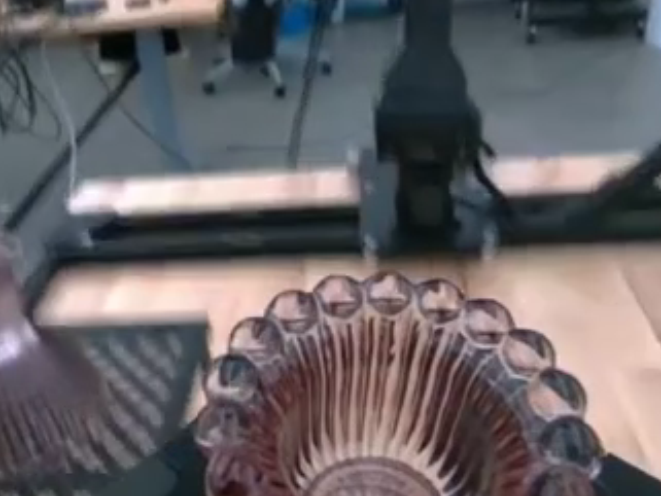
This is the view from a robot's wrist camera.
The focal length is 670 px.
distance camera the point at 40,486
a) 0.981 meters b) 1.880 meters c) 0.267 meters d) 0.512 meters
c
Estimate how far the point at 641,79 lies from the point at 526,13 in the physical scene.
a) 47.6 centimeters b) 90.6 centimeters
b
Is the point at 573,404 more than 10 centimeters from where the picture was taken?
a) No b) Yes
a
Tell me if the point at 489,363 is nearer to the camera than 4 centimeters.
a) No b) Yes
a
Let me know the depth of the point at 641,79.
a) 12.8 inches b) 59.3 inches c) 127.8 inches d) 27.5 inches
c
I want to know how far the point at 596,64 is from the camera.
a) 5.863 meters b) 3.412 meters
b
